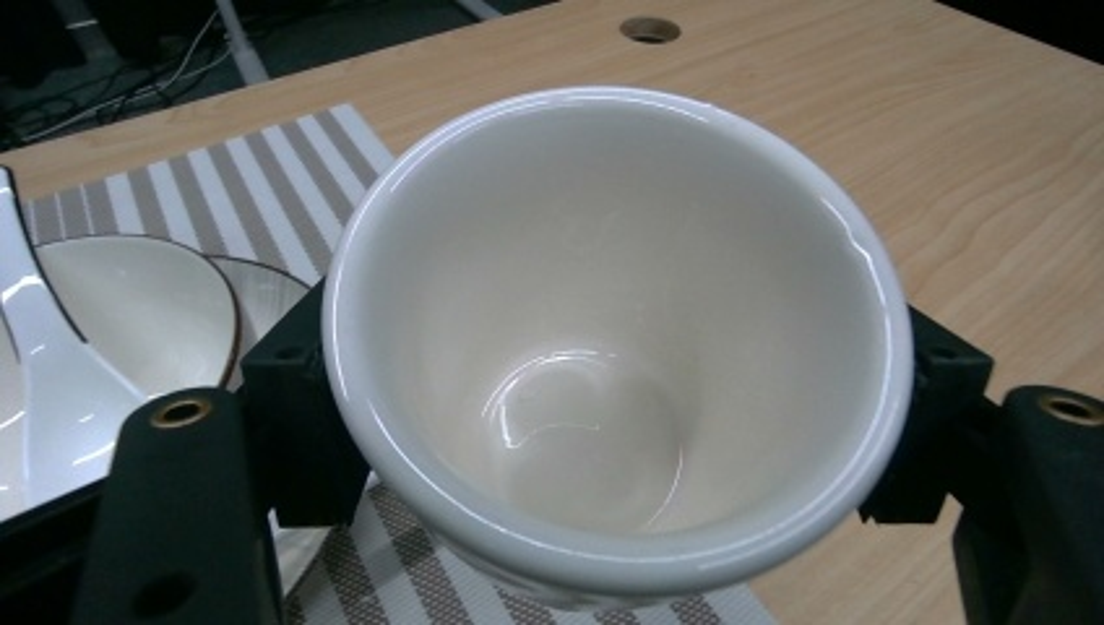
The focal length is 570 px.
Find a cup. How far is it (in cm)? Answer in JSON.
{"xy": [613, 352], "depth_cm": 12.5}
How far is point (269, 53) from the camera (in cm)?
190.4
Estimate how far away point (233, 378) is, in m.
0.151
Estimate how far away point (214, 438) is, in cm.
6.6
